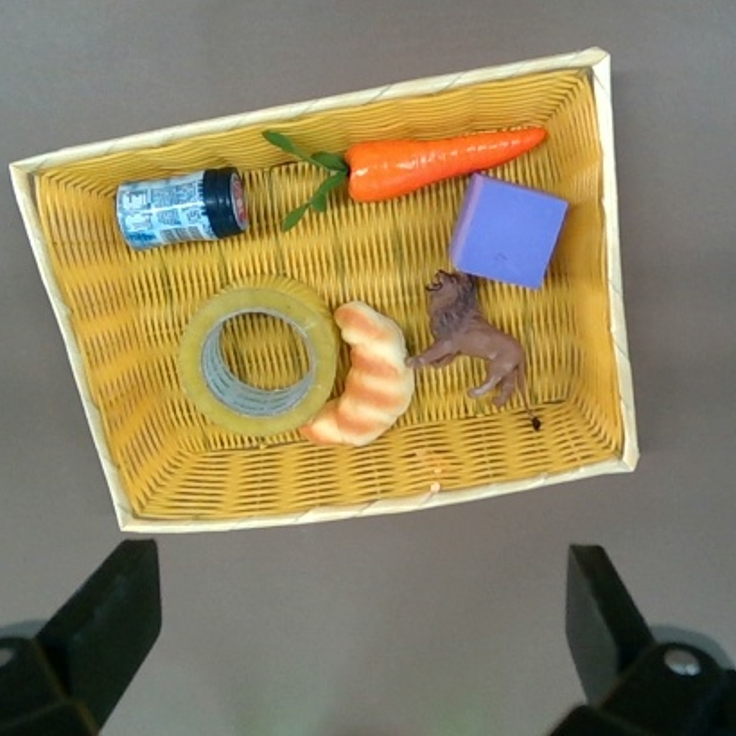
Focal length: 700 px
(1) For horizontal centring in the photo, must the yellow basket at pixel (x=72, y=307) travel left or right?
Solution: right
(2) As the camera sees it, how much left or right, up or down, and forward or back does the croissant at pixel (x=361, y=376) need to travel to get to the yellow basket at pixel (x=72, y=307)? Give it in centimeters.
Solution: left: 19.9 cm, then up: 5.0 cm, then back: 3.0 cm
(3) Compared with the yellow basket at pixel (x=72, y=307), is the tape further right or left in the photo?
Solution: right
